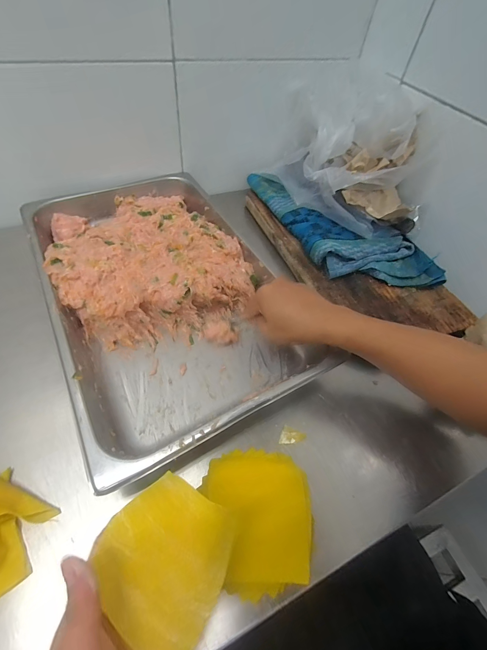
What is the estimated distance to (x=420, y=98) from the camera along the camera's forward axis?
496 mm

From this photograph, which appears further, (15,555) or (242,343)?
(242,343)

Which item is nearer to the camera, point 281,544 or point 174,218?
point 281,544

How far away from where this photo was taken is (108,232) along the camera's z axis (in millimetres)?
483

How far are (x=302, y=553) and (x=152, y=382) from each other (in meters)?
0.256

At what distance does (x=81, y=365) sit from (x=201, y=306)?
183 millimetres

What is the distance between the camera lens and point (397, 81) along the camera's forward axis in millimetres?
547

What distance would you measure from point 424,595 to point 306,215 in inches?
24.13

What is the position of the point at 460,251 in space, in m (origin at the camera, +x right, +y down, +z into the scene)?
(0.435, -0.148, 0.584)

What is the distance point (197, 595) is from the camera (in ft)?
0.660

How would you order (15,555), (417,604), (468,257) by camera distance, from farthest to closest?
1. (468,257)
2. (417,604)
3. (15,555)

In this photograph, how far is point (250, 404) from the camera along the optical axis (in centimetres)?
32.1

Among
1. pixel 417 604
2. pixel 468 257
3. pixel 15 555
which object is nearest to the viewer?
pixel 15 555

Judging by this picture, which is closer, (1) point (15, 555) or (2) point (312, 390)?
(1) point (15, 555)

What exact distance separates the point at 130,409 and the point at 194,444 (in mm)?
120

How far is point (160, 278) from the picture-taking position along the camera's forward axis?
1.387 feet

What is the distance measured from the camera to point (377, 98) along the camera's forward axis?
0.530 metres

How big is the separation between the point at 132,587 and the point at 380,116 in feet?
2.323

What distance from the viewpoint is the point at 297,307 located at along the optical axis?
0.327 m

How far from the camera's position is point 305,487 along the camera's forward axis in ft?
1.028

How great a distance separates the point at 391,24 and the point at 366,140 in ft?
0.713

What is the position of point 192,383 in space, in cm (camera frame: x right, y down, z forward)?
(-7.0, 8.0, 39.8)

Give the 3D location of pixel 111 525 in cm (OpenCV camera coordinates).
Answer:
(-10.0, 15.2, 22.1)
